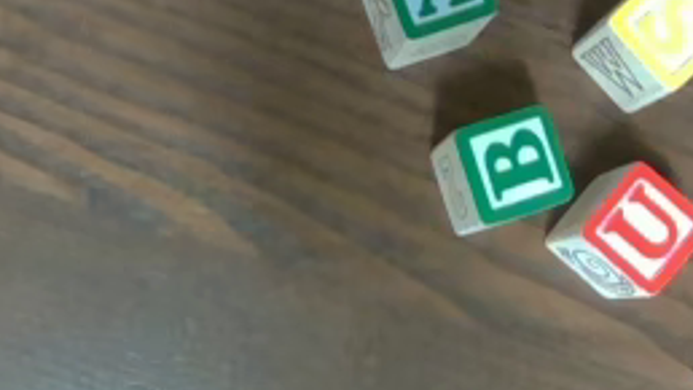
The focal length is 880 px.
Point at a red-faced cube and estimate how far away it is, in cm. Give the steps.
Position in the image: (624, 240)
Opposite edges: (582, 193), (674, 271)
Span in the image = √((674 − 582)² + (271 − 193)²) = 121 px
True span ≈ 3.6 cm
Depth = focal length × true span ÷ span in the image = 880 × 3.6 ÷ 121 = 26.2 cm
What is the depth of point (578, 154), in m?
0.290
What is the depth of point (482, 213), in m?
0.258
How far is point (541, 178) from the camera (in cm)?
25.9
